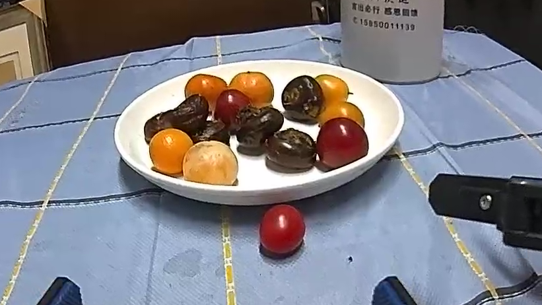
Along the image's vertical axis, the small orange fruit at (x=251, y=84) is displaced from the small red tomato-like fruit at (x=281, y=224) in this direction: up.
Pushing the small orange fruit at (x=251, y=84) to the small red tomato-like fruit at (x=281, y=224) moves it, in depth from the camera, closer
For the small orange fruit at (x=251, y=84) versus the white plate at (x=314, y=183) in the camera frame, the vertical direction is up.
